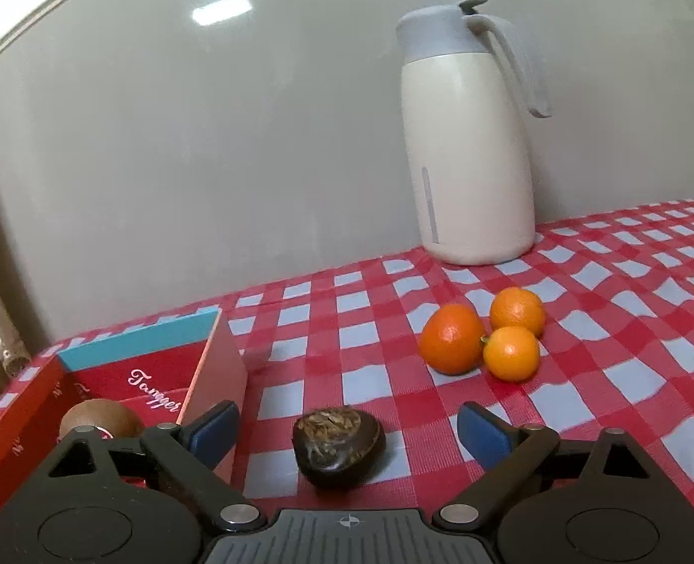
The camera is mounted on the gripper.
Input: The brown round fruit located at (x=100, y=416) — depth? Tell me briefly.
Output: Depth: 164 millimetres.
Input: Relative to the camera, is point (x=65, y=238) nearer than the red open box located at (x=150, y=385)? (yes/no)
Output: No.
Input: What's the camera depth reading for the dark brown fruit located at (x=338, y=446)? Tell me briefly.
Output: 152 millimetres or so.
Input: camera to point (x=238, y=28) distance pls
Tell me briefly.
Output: The camera is 380 millimetres from point (x=238, y=28).
